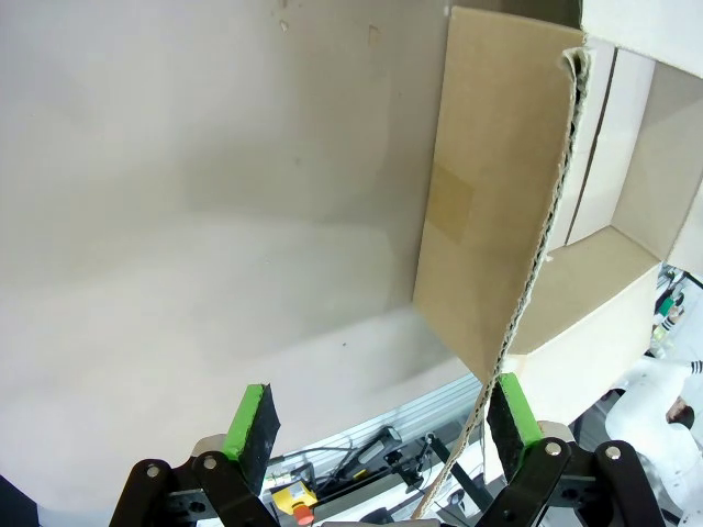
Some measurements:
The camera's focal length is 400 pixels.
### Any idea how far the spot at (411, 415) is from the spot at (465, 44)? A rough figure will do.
31 inches

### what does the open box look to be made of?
It looks like corrugated cardboard.

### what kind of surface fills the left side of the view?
It's a plain, pale tabletop with a few small marks and soft shadows on it.

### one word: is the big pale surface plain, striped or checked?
Plain

